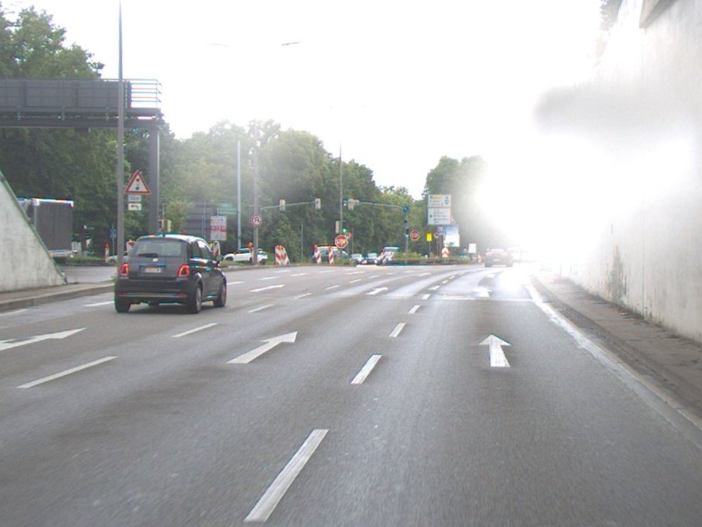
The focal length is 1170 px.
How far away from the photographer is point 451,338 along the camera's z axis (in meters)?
17.5

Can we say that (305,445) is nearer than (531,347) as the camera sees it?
Yes

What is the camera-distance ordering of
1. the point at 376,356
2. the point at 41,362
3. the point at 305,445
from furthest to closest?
the point at 376,356, the point at 41,362, the point at 305,445

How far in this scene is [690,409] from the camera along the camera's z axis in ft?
34.0

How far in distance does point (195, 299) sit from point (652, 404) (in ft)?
44.8

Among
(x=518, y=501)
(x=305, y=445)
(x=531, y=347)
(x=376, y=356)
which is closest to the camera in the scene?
(x=518, y=501)

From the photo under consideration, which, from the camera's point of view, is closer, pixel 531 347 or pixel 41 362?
pixel 41 362

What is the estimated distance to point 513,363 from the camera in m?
14.2

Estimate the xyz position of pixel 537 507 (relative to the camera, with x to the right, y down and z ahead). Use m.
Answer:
(1.06, 1.32, 6.63)

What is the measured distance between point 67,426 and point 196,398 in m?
1.66

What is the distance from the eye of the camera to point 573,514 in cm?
653

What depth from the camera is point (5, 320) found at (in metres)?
19.1

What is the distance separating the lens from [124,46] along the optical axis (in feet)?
127

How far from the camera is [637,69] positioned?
22109 mm

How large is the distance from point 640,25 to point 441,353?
968cm

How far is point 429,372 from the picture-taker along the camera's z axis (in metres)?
13.2

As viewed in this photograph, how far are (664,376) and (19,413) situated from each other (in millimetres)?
6975

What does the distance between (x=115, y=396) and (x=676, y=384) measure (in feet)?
18.7

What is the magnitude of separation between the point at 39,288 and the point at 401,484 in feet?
66.1

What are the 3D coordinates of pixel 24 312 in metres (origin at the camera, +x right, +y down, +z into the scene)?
(-5.59, 0.79, 21.04)

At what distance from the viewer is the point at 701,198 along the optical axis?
16065 mm

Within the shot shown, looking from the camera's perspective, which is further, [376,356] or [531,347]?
[531,347]

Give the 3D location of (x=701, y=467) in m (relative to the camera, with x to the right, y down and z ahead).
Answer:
(2.37, 1.33, 7.79)
